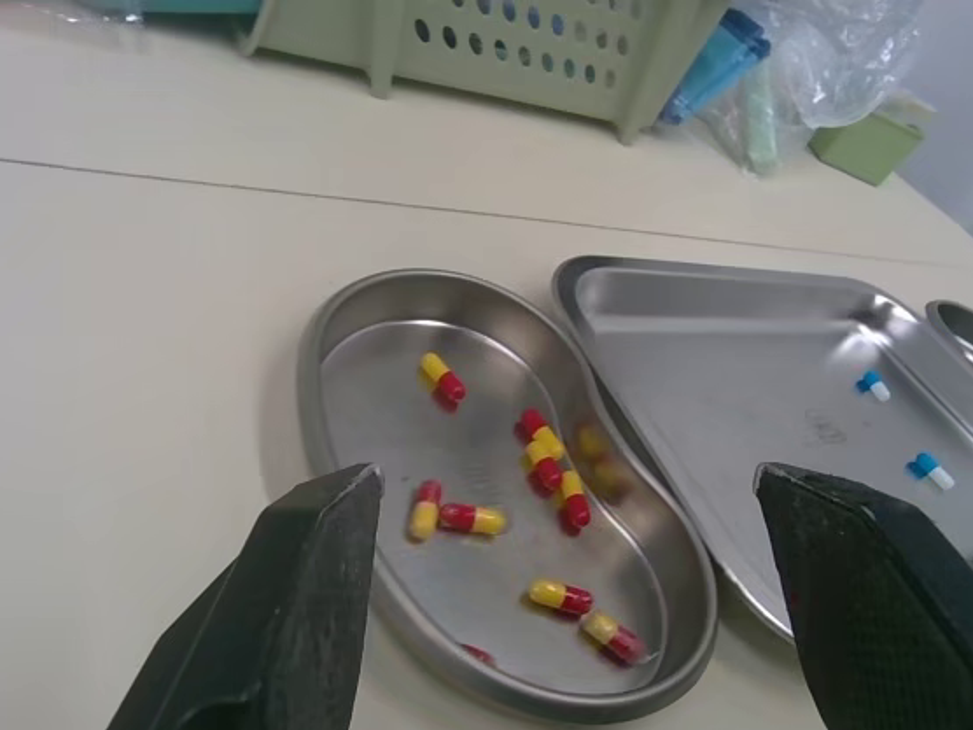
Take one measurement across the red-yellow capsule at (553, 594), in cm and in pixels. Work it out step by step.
Real span: about 2.1 cm
Opposite edges: (529, 588), (591, 605)
Span in pixels = sqrt((591 - 529)^2 + (605 - 588)^2) = 64 px
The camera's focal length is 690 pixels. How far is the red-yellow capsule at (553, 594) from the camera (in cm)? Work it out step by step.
Depth = focal length * real span / span in pixels = 690 * 2.1 / 64 = 22.6 cm
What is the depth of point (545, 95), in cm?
49.3
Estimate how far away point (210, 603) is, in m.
0.067
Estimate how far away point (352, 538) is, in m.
0.089
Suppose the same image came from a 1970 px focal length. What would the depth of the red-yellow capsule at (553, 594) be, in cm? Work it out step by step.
Depth = focal length * real span / span in pixels = 1970 * 2.1 / 64 = 64.6 cm
